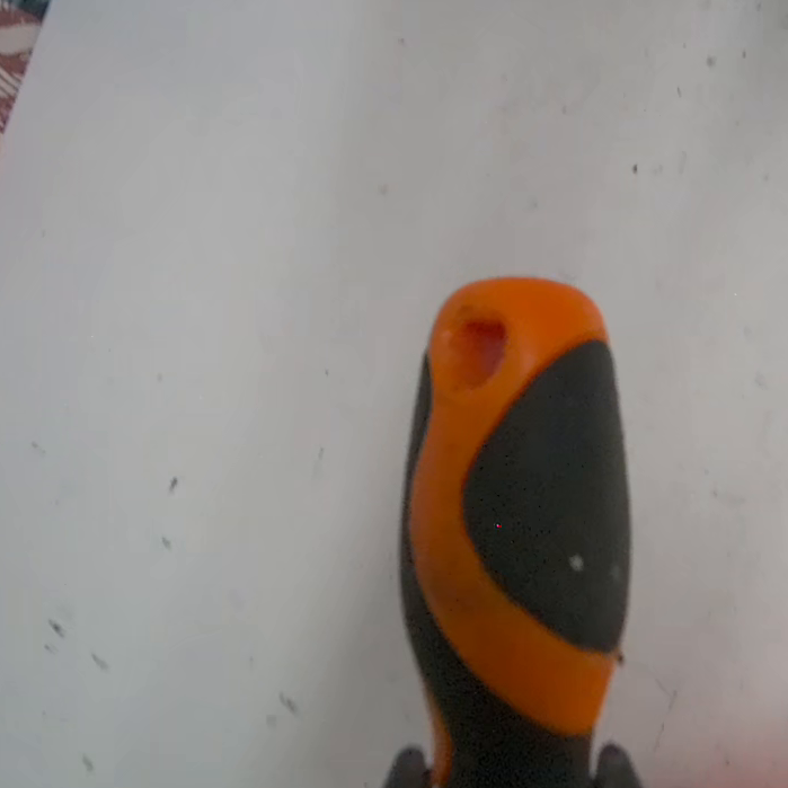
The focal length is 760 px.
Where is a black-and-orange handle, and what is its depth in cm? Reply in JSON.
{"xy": [514, 529], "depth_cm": 7.5}
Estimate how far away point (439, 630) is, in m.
0.077
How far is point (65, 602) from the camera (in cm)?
36.6
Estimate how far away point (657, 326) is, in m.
0.241
